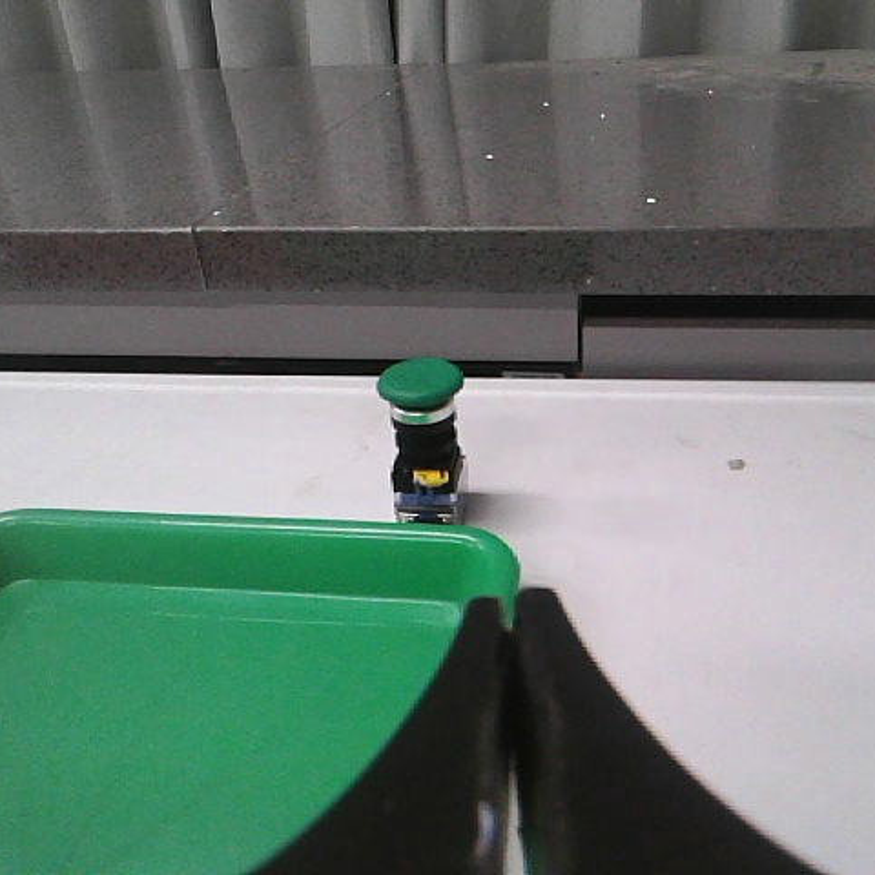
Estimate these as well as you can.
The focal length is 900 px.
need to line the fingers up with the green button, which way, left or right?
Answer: left
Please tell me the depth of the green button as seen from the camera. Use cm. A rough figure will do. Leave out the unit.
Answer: 39
